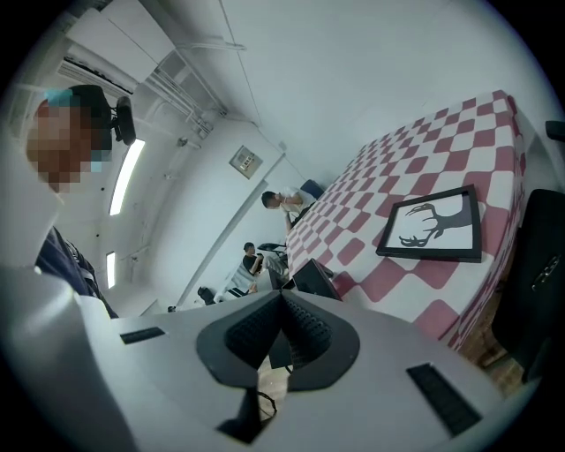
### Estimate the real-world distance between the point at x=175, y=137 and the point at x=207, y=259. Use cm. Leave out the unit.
269

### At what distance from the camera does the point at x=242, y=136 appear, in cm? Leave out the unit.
234

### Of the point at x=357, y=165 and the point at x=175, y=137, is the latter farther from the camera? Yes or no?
Yes.

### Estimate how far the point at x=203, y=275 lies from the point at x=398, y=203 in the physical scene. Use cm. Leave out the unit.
392

